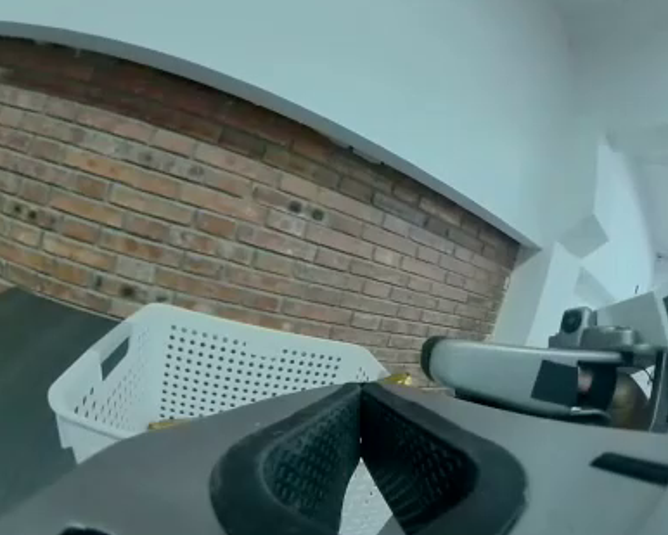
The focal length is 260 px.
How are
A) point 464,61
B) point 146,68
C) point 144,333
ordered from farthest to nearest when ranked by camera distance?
point 464,61, point 146,68, point 144,333

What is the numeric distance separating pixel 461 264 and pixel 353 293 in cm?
51.2

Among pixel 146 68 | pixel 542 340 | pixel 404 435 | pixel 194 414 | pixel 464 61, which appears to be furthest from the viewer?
pixel 542 340

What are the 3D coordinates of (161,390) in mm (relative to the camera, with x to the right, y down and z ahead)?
(-276, 196, 361)

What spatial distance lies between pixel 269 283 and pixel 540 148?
1320 mm

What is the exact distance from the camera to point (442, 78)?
0.69 meters

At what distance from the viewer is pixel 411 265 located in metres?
0.94

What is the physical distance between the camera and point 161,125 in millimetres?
580

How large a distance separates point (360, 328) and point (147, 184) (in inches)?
31.02

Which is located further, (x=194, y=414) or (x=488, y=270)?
(x=488, y=270)

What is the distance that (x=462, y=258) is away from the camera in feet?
3.38

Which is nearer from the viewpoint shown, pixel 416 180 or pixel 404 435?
pixel 404 435

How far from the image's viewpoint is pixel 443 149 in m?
0.74

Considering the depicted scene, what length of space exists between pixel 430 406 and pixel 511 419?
2.9 cm

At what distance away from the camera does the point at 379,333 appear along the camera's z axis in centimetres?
93.9

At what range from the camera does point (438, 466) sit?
0.06 metres

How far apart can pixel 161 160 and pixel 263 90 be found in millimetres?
324

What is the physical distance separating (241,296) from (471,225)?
942 mm

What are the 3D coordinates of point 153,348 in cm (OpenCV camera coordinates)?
(-26.8, 12.1, 34.3)

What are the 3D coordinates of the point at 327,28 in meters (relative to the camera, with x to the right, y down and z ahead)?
(-0.031, -0.642, 0.547)

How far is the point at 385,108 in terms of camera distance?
648 millimetres

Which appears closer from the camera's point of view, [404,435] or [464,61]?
[404,435]

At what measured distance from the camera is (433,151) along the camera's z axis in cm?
72.9
